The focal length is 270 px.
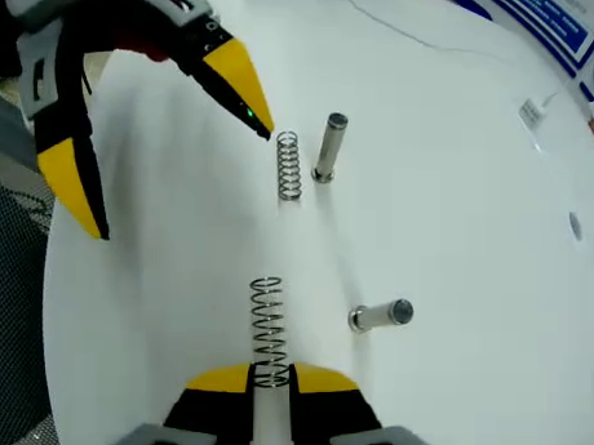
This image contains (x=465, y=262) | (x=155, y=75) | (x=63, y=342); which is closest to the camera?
(x=63, y=342)

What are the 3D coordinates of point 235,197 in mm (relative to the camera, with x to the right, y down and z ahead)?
(-42, -17, 185)

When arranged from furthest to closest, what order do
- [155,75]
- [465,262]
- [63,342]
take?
[155,75]
[465,262]
[63,342]

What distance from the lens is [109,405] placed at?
119 millimetres

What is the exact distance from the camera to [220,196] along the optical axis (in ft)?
0.606

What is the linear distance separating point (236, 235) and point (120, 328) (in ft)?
0.337

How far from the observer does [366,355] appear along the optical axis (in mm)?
153

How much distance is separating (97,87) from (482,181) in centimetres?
43.0

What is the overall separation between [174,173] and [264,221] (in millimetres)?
79

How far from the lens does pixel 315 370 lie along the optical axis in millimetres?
99

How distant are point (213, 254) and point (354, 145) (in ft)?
0.456

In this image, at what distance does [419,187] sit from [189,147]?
0.187 meters

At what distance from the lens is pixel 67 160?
0.083m

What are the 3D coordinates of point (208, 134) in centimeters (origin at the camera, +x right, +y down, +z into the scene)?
(-7.1, -7.2, 20.6)

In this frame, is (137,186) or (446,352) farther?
(137,186)

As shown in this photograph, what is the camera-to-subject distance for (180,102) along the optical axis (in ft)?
0.721

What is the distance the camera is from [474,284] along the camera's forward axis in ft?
0.584

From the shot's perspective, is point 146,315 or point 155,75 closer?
point 146,315

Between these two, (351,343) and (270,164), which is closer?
(351,343)

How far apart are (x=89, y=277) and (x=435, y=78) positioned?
41.6cm

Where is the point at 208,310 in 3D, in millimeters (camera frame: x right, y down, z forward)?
(-54, 54, 155)

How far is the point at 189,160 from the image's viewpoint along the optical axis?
0.638ft

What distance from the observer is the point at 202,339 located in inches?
5.78
